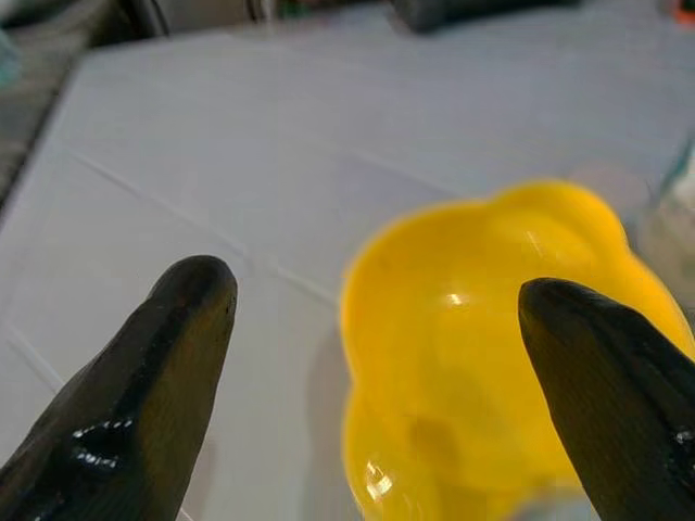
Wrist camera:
From where this photo was taken, how far away is pixel (80,62)? Measure in cm. Round it.
approx. 49 cm
Do you think pixel (346,295) or pixel (529,302) is closer to the camera?
pixel (529,302)
i need the depth for pixel (106,174)
Measure in cm. Round it.
approx. 33 cm
closer one? pixel (291,487) / pixel (628,426)
pixel (628,426)
Tell me the distance between the camera and pixel (588,261). Measure in cm. Round it.
approx. 17 cm
How far does pixel (346,295) sit from pixel (628,426)? Measure in cm. Round it.
approx. 10 cm
Between pixel (291,487) and pixel (588,261), what's the distance? Measure in cm. Round it.
approx. 14 cm
